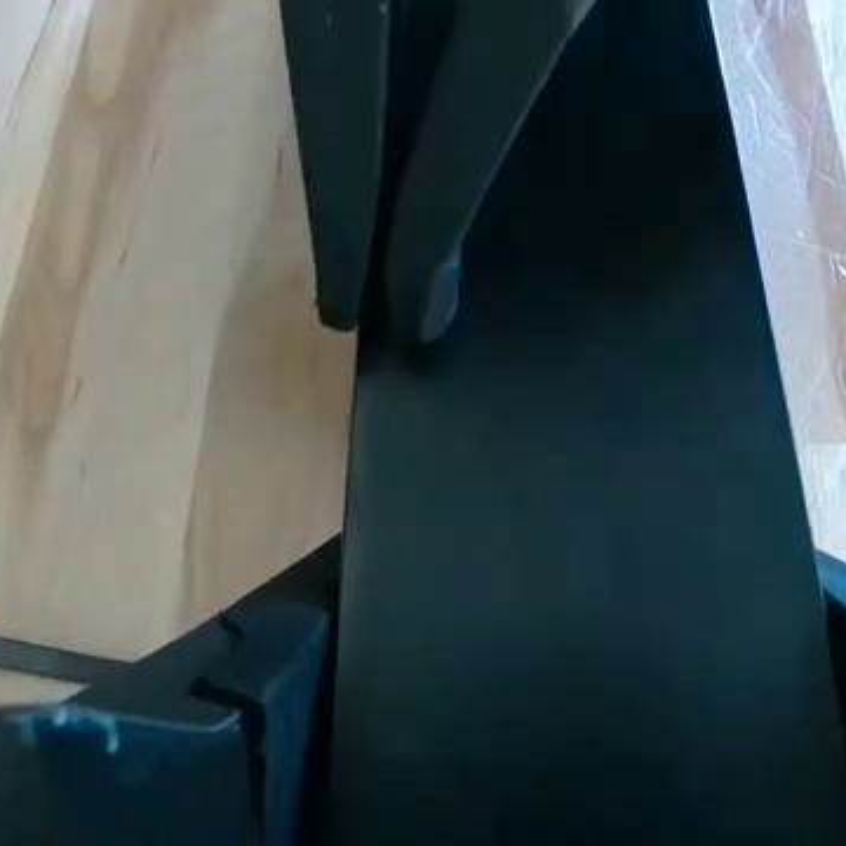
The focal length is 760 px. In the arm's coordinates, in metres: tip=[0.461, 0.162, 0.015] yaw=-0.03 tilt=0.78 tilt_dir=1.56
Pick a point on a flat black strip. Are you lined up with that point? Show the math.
Flat black strip: at (565, 471)
Going straight down, the gripper lands at: (565, 555)
Error right in the image: about -0.002 m
Error up in the image: about 0.002 m
Image right, in the arm's axes = (cos(yaw), sin(yaw)) = (cos(-0.03), sin(-0.03)) = (1.000, -0.030)
Image up, in the arm's axes = (-sin(yaw), cos(yaw)) = (0.030, 1.000)
Move = error right * image right + error up * image up = -0.002 * (1.000, -0.030) + 0.002 * (0.030, 1.000) = (-0.002, 0.002) m
Target = tip + move = (0.461, 0.162) + (-0.002, 0.002) = (0.459, 0.164) m
Distance to move = sqrt((-0.002)^2 + 0.002^2) = 0.003 m
Lined up (within 0.02 m)? 0.003 < 0.02, so yes
